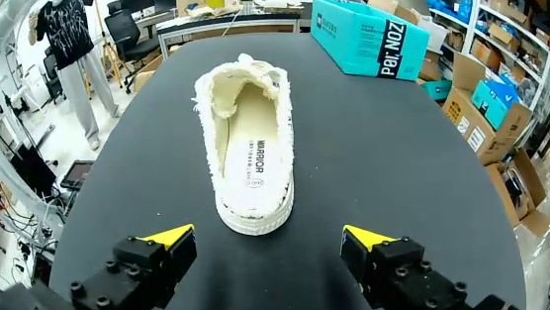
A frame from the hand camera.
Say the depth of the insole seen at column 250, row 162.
Around 22.5 centimeters

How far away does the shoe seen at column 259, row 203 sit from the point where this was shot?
Around 17.2 centimeters

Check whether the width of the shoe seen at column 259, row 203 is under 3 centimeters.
No

